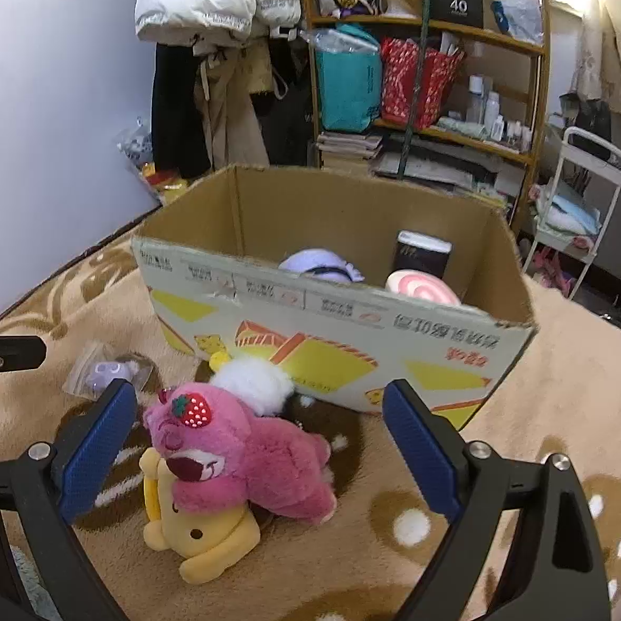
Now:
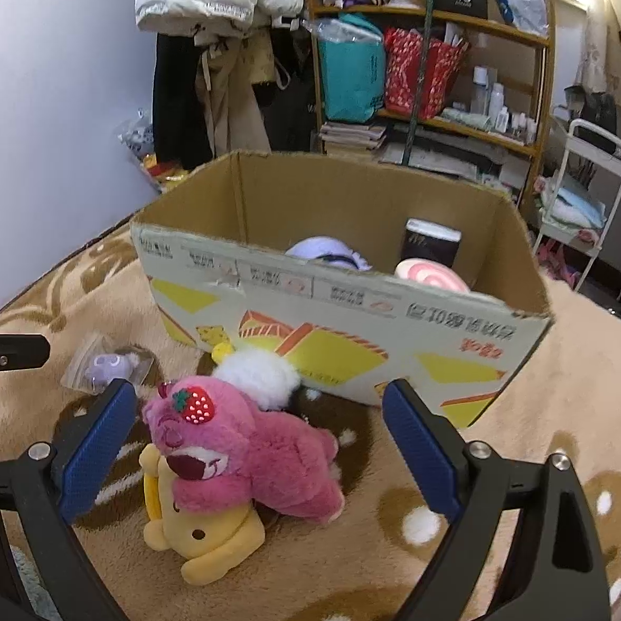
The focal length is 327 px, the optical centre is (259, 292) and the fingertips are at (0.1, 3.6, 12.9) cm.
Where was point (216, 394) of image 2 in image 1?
[213, 400]
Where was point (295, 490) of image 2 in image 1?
[288, 491]
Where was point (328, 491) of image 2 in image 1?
[320, 493]
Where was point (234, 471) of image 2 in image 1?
[230, 473]
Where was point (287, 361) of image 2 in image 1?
[281, 370]
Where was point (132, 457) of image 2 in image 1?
[132, 460]
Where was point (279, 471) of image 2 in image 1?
[272, 473]
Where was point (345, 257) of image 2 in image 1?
[338, 268]
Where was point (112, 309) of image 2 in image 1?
[112, 318]
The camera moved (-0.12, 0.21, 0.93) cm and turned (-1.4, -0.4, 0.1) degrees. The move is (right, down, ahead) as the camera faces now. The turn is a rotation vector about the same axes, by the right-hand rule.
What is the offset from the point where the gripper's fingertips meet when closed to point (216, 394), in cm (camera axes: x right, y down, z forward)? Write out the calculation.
In image 1: (213, 400)
Lens distortion: small
With the camera's turn undone = (213, 400) rotated by (1.4, 0.4, -0.1) degrees = (216, 391)
Parallax in y = 391 - 394 = -3 px, too small to triangulate
Estimated depth ≈ 14.3 cm
Right of the camera = (x - centre x) × depth / focal length = (216 - 259) × 14.3 / 327 = -1.9 cm
Down from the camera = (y - centre y) × depth / focal length = (394 - 292) × 14.3 / 327 = 4.5 cm
From the fingertips = (right, down, depth) - fingertips = (-1.9, 4.5, 14.3) - (0.1, 3.6, 12.9) = (-2.0, 0.9, 1.4) cm
Between the fingers? maybe
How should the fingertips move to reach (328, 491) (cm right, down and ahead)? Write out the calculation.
In image 1: (320, 493)
Lens distortion: too large to triangulate
Estimated depth ≈ 14.7 cm
Right of the camera ≈ 3.6 cm
Down from the camera ≈ 10.5 cm
From the fingertips = (right, down, depth) - fingertips = (3.6, 10.5, 14.7) - (0.1, 3.6, 12.9) = (3.5, 6.9, 1.8) cm
Between the fingers? no
